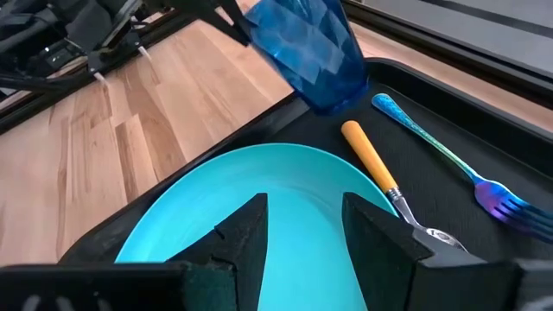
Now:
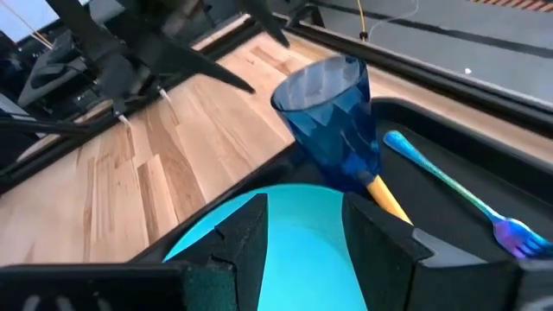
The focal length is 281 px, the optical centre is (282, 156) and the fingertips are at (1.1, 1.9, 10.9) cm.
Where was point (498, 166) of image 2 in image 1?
[485, 129]
